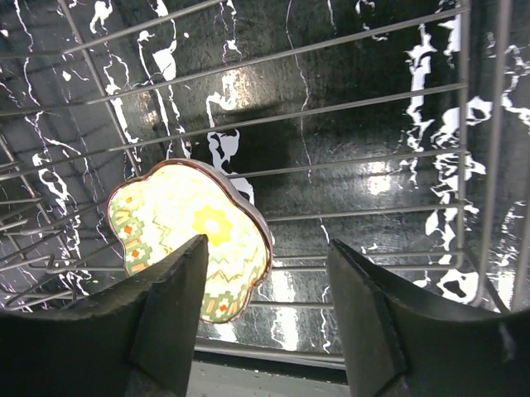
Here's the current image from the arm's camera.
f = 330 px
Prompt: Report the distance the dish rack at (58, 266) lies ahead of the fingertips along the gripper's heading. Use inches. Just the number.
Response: 3.3

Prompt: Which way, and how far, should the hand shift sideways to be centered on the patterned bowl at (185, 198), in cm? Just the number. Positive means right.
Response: -5.0

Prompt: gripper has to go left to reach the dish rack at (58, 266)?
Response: yep

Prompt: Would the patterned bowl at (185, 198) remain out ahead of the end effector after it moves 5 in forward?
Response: nope

